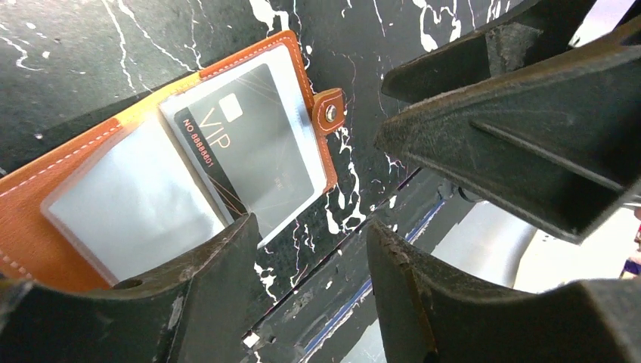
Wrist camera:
**Question:** Which way would a fan aimed from the wallet at the grey credit card at (234, 126) push the air, left or right as seen by the camera?
**Answer:** right

**Question:** If the gripper moved right, as seen from its wrist camera, would that carry it toward the wallet?
**Answer:** no

**Question:** Printing this photo line by line beginning at the top, would the grey credit card at (234, 126) start printing earlier than the wallet?
**Answer:** yes

